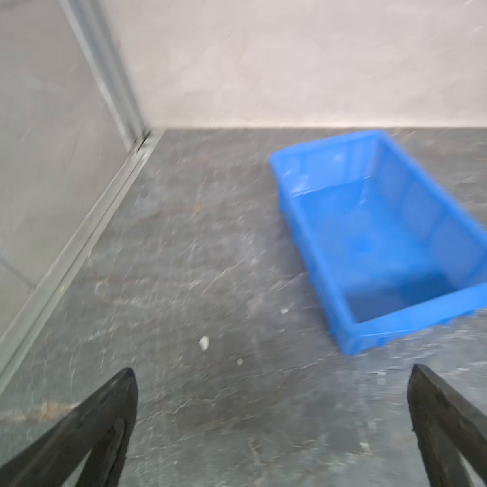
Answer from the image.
<question>How far is it, along the gripper's heading, from the fingertips to the blue bin at (408, 266) in centimeters? Just the number.</question>
<answer>15.8</answer>
<question>how far is the blue bin at (408, 266) off the gripper centerline, left or right in centimeters? Just the number. Use signs: + is right.</question>
<answer>+13.2</answer>
